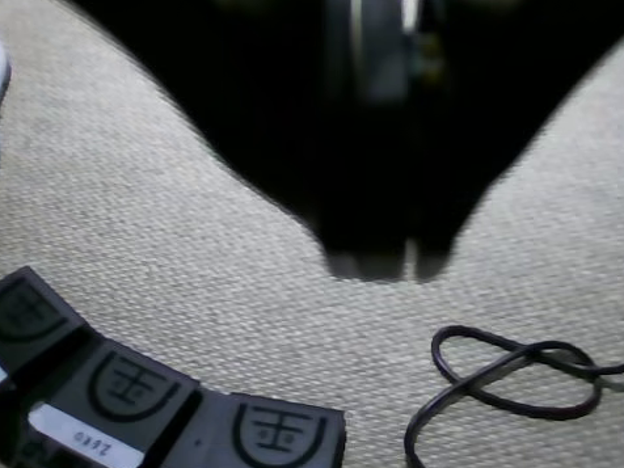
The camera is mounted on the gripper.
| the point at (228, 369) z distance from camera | 61.8 centimeters |
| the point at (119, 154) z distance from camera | 77.0 centimeters |
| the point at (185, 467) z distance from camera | 55.2 centimeters |
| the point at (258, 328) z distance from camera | 63.9 centimeters |
